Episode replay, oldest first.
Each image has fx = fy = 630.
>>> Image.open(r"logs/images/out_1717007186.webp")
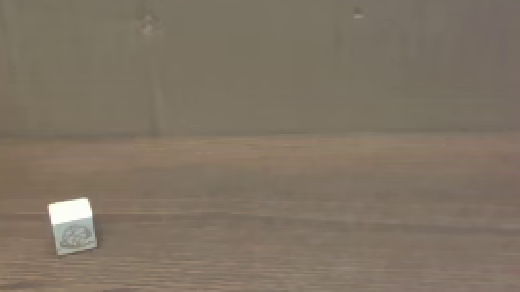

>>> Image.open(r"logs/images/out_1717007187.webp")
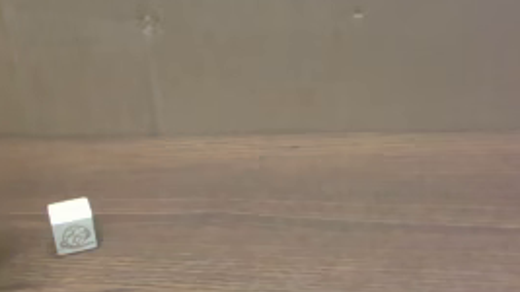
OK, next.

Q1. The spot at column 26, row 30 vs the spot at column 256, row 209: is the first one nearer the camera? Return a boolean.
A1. false

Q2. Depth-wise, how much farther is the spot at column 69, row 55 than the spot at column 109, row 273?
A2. approximately 19.0 cm

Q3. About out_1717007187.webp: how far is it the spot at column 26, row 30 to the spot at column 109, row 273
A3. approximately 30.6 cm

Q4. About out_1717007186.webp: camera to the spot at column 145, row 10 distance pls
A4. approximately 59.7 cm

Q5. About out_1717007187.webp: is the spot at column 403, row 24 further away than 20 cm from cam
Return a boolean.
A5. true

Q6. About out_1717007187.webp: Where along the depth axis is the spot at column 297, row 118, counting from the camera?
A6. approximately 63.2 cm

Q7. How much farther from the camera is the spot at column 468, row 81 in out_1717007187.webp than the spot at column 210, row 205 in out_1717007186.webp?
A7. 9.2 cm

